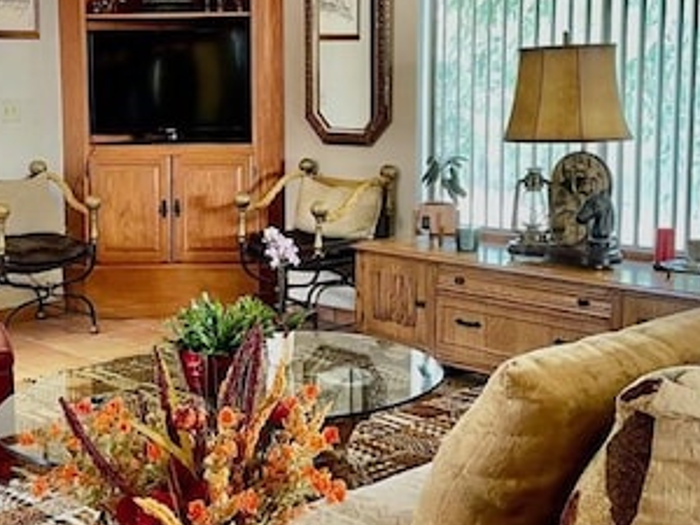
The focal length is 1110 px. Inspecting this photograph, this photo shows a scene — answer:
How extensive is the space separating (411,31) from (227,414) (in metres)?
4.54

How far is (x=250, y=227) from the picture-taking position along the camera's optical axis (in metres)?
6.03

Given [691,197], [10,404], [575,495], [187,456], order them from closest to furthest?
[187,456]
[575,495]
[10,404]
[691,197]

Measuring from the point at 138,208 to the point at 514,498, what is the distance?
478 cm

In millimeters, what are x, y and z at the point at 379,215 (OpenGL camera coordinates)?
(143, 241, -5715)

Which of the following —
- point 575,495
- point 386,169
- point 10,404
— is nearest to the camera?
point 575,495

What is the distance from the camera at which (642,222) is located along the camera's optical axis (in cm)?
486

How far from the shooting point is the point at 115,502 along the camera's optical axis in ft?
3.86

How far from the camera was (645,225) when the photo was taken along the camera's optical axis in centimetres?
487

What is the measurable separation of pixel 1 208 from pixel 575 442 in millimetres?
4354

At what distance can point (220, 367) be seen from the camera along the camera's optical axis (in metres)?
2.59

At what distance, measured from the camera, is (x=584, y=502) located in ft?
4.54

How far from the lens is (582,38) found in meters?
4.92

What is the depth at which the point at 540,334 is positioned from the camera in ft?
14.6

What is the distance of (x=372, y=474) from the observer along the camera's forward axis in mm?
3637

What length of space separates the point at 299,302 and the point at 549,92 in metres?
2.12

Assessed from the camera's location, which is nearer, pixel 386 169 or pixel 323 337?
pixel 323 337

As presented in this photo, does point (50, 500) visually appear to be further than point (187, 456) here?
Yes

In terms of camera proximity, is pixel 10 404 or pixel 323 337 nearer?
pixel 10 404

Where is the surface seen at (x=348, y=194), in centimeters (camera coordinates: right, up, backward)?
(-1, 35, -578)

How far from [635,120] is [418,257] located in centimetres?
107

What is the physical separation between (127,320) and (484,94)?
2231 millimetres

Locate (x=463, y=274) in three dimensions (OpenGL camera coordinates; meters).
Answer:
(0.46, -0.05, -4.68)
